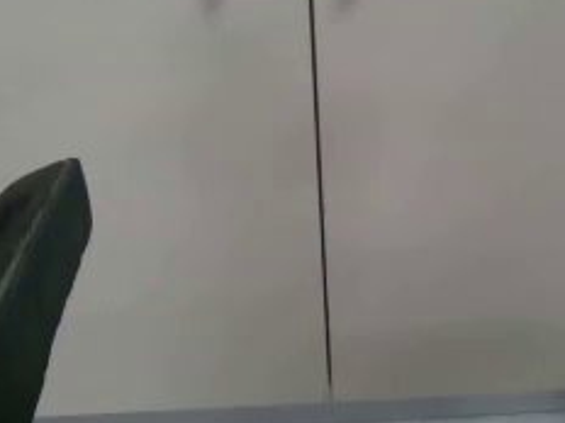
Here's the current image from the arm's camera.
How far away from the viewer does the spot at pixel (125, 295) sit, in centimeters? ~64.8 centimeters
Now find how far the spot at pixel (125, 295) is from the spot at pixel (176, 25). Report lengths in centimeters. ~24.7 centimeters
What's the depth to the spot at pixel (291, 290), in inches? ~25.7 inches
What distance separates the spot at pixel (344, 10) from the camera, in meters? ~0.489 meters
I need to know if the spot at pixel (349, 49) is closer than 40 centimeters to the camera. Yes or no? no
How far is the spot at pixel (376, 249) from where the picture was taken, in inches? ~24.6 inches
